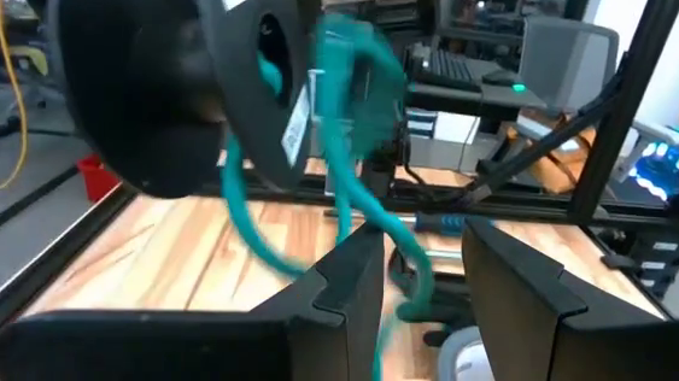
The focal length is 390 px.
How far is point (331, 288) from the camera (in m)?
0.065
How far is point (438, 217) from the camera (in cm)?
59.3
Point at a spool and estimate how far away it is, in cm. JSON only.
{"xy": [154, 92], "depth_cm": 9.7}
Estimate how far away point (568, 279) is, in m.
0.068
